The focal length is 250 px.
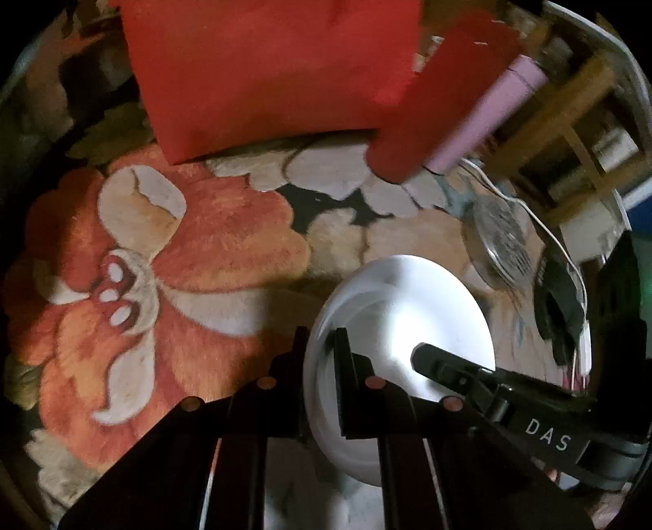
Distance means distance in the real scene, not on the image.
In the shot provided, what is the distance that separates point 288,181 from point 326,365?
180 millimetres

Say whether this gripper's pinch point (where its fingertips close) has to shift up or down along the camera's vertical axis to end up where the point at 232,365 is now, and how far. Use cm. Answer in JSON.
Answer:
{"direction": "down", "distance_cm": 3.4}

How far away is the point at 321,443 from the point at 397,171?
0.265 metres

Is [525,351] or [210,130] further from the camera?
[525,351]

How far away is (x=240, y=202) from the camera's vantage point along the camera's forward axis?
8.20 inches

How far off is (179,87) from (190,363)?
7.91 inches

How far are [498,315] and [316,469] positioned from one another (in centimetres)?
28.1

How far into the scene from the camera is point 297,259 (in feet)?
0.683

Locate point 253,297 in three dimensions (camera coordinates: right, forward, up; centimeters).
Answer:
(-5.5, 18.6, -2.0)

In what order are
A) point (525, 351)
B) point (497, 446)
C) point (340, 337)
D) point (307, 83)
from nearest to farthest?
point (497, 446)
point (340, 337)
point (307, 83)
point (525, 351)

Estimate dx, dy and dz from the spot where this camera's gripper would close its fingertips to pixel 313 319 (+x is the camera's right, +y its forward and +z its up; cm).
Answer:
(-0.9, 6.6, -0.4)

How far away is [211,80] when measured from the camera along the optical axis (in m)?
0.125

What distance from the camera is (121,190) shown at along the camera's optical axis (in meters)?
0.172

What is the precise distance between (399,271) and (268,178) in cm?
16.3

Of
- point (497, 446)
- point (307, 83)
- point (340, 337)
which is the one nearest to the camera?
point (497, 446)

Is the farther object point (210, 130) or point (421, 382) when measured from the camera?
point (210, 130)

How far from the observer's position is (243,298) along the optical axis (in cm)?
18.4

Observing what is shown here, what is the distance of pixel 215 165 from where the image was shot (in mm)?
212

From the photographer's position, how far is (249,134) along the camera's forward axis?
0.661 feet

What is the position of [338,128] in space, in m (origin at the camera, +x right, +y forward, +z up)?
(0.015, 0.242, 0.156)

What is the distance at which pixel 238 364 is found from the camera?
167 mm

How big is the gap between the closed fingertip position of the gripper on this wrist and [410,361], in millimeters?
56

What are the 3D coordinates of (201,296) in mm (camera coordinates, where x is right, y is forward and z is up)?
(-94, 174, -19)

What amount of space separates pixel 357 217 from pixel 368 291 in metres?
0.131

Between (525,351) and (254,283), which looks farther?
(525,351)

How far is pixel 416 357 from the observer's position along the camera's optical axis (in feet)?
0.449

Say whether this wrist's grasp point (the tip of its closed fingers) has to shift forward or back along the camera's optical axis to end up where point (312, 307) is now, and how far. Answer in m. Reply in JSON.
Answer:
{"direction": "forward", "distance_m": 0.069}
